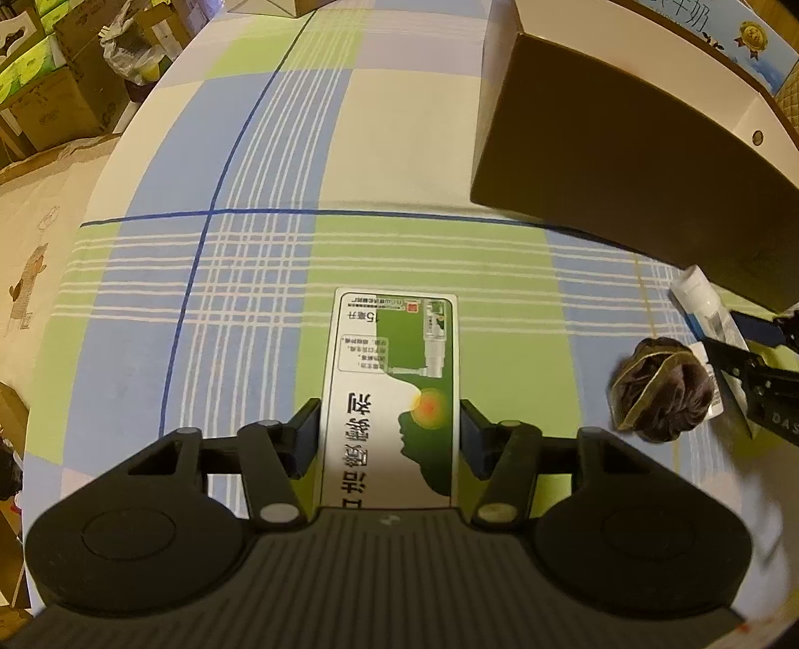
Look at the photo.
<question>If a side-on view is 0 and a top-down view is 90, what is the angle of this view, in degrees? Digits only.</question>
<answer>69</answer>
